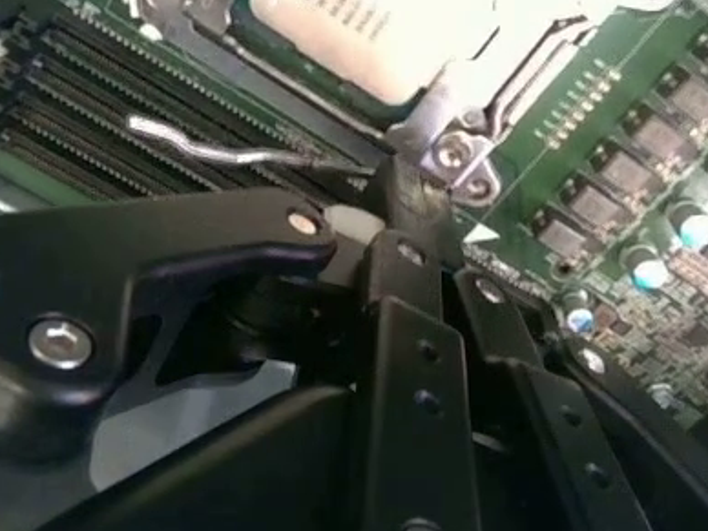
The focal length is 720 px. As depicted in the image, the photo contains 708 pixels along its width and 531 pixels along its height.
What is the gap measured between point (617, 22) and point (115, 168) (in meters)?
0.117

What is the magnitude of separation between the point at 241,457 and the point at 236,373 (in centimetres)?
3.7

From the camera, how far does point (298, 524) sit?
6.9cm

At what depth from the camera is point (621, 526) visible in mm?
78

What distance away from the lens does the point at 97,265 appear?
82mm

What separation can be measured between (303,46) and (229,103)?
0.025 m

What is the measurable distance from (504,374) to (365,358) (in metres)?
0.023

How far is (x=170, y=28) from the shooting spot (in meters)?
0.150

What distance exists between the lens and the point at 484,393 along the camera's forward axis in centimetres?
10.4

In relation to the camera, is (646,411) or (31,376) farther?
(646,411)

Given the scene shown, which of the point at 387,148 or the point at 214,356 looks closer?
the point at 214,356

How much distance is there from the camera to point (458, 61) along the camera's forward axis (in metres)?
0.148

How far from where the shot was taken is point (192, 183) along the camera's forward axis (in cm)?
17.2

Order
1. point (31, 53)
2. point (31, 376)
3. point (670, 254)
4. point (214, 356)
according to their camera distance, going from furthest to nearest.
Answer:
point (670, 254) → point (31, 53) → point (214, 356) → point (31, 376)

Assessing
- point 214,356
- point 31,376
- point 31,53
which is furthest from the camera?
point 31,53

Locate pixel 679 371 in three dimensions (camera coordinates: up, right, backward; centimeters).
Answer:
(-2.9, 9.1, -20.2)

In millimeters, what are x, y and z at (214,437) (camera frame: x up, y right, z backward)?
(-18, -15, -76)

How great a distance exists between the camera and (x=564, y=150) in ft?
0.544

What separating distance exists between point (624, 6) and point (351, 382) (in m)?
0.104

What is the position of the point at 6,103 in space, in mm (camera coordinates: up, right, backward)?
(35, -76, -155)

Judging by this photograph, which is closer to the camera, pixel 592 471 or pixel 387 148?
pixel 592 471

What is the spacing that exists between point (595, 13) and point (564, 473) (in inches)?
3.95

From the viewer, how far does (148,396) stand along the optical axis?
0.098m
